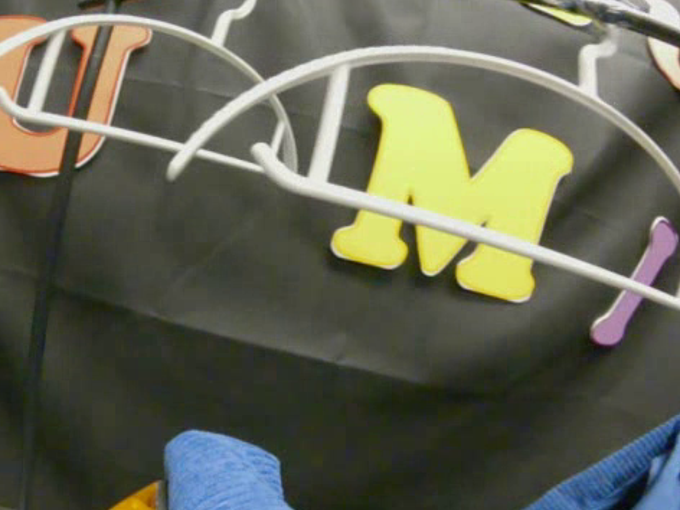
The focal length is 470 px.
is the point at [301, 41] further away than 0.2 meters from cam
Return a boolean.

true

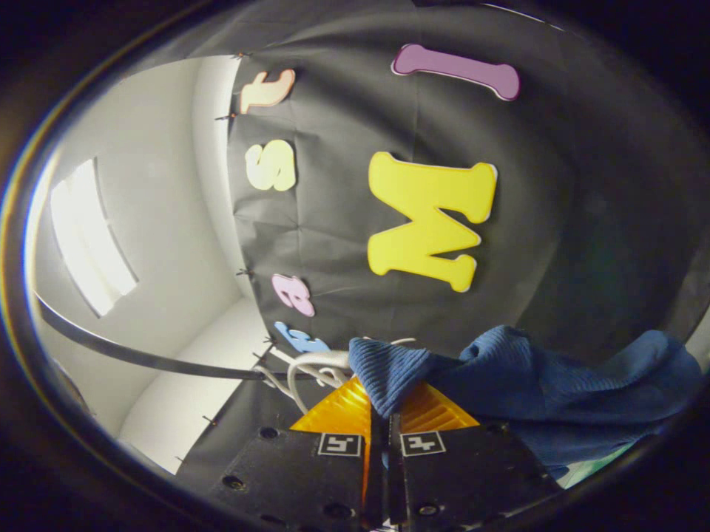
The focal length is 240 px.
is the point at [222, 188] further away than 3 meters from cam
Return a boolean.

false

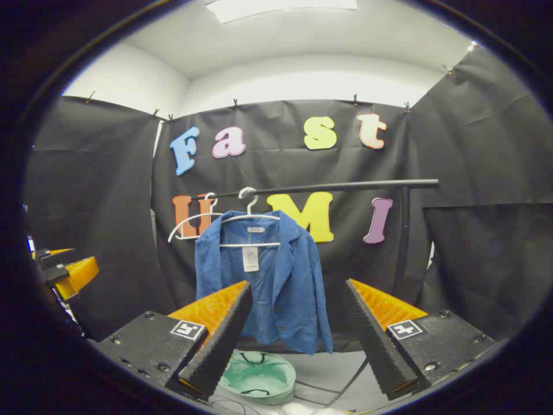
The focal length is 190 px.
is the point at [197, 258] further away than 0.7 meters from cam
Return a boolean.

false

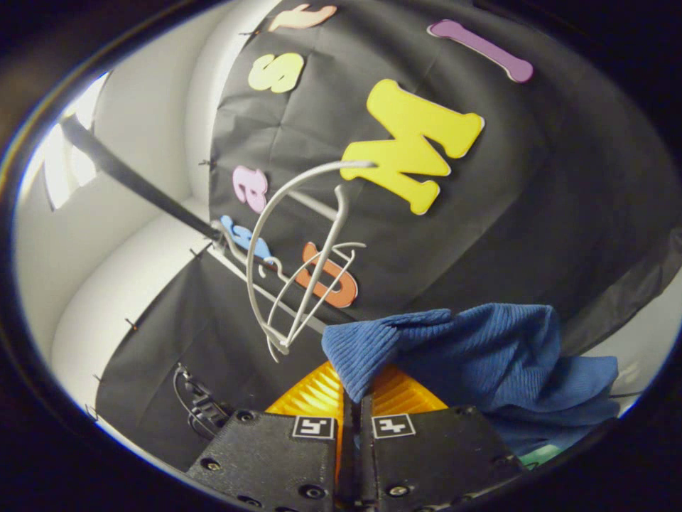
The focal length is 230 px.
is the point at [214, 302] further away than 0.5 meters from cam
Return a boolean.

true

